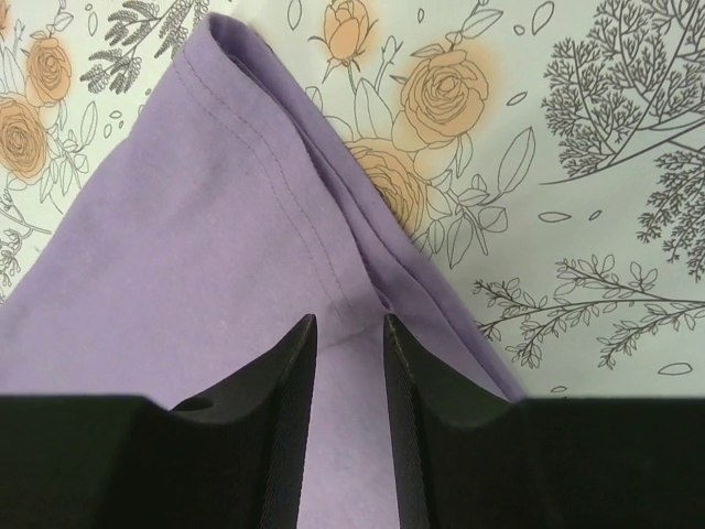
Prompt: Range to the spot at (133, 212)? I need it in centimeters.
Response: Estimated at 18.5 centimeters.

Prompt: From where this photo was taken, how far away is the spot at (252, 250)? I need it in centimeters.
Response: 17.0 centimeters from the camera.

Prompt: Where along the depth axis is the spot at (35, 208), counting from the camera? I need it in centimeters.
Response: It's about 21.5 centimeters away.

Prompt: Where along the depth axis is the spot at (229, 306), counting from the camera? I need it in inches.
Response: Its depth is about 7.2 inches.

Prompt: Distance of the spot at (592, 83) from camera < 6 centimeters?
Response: nope

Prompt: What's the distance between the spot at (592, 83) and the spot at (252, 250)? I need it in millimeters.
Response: Around 126 millimeters, point to point.

